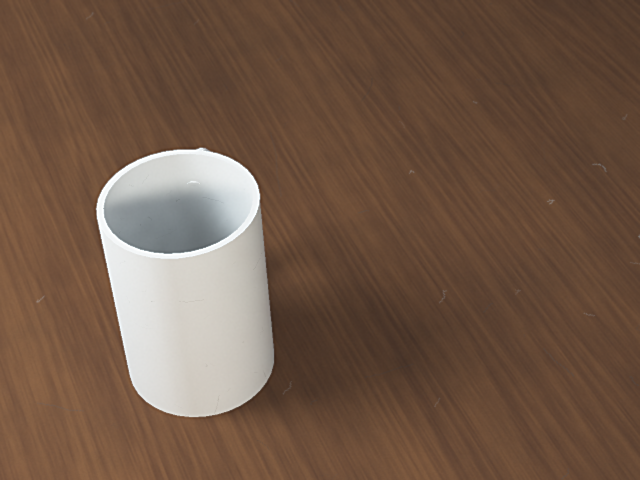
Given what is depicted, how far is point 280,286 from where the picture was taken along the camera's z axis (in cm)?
73.8

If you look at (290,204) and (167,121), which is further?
(167,121)

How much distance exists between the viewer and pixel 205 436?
2.179 feet

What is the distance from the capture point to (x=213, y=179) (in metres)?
0.658

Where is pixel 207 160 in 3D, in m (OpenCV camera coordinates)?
(-0.054, -0.038, 0.650)

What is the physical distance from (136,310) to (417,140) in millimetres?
260

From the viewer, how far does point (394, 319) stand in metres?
0.716

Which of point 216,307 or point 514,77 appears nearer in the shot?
point 216,307

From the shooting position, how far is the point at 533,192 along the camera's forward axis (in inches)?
30.93

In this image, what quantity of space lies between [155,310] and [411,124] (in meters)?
0.272

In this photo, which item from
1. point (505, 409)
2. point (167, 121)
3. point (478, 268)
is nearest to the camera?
point (505, 409)

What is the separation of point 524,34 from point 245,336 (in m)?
0.356

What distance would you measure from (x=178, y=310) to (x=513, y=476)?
17.7 cm

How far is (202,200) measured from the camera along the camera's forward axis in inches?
26.37

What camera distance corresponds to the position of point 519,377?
26.92 inches

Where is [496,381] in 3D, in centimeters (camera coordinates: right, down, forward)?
(9.0, 7.2, 68.2)

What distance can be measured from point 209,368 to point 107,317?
0.100 m

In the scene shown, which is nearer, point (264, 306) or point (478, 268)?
point (264, 306)

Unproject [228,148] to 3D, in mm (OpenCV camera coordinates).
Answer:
(-56, -56, 826)

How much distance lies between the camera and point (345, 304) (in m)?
0.726

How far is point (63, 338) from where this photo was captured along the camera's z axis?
2.348 ft

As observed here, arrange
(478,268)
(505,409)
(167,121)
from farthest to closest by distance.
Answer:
(167,121) → (478,268) → (505,409)

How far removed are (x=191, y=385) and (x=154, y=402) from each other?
3.0cm
